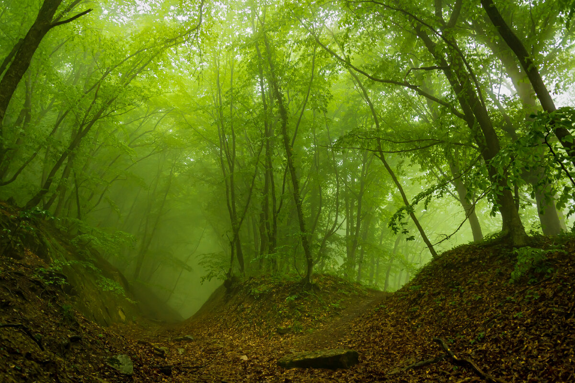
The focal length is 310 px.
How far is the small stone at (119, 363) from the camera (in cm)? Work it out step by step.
Endpoints: (106, 362), (132, 362)
Actual size ≈ 36.4 cm
Apparent size = 132 - 106 = 26 px
Depth = focal length · actual size / apparent size = 310 · 36.4 / 26 = 434.0 cm
